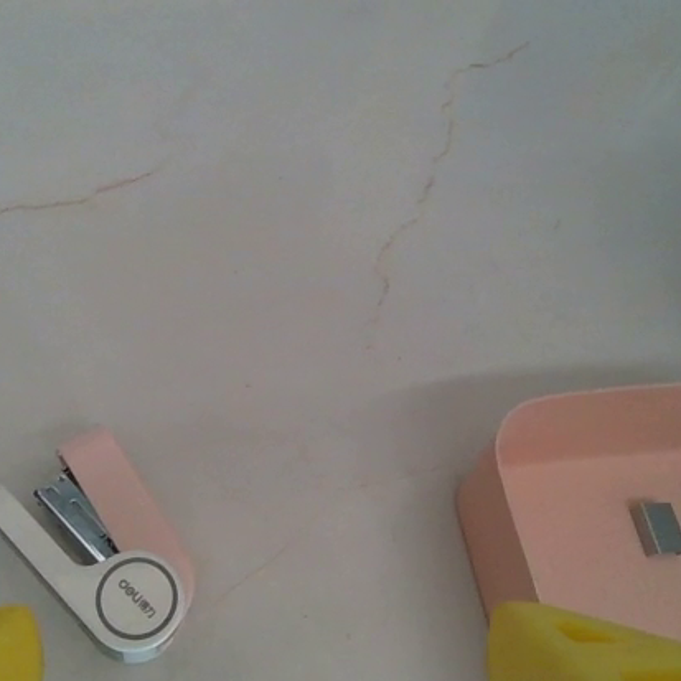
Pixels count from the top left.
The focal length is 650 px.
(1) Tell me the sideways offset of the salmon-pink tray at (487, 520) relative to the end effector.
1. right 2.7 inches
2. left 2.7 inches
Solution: 1
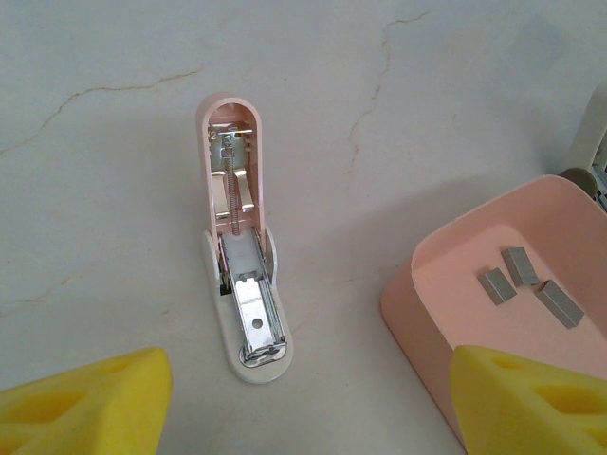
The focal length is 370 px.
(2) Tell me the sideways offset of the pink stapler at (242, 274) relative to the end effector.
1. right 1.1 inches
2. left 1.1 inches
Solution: 2
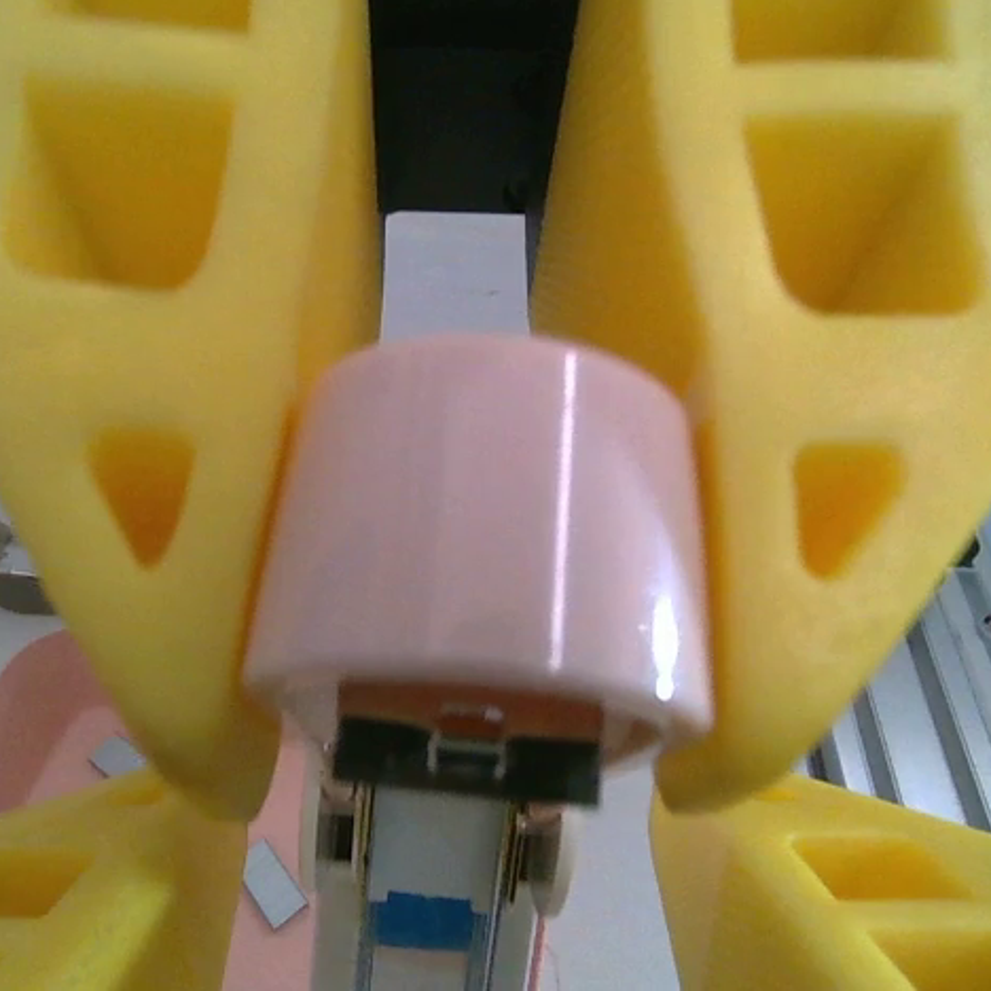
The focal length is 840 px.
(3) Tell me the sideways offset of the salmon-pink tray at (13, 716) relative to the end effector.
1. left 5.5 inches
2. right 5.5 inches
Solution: 1
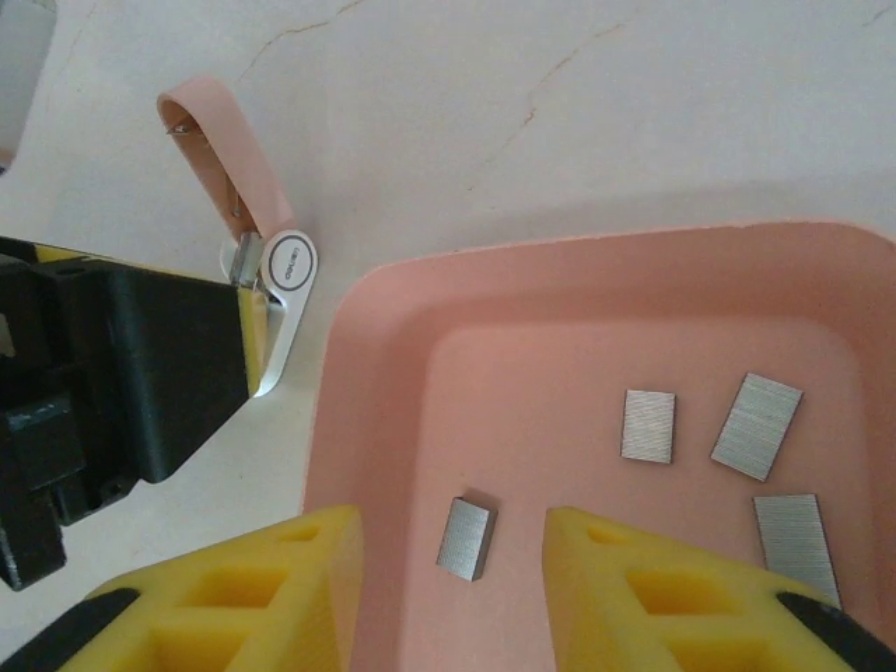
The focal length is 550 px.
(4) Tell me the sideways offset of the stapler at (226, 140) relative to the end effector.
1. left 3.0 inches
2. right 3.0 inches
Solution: 1
